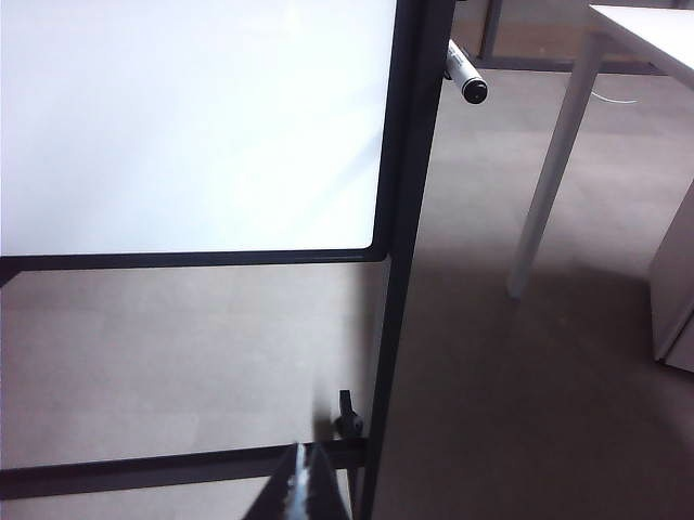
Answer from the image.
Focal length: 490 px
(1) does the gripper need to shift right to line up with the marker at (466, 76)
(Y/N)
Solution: Y
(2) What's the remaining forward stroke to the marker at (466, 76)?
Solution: Roughly 288 millimetres ahead of the tips.
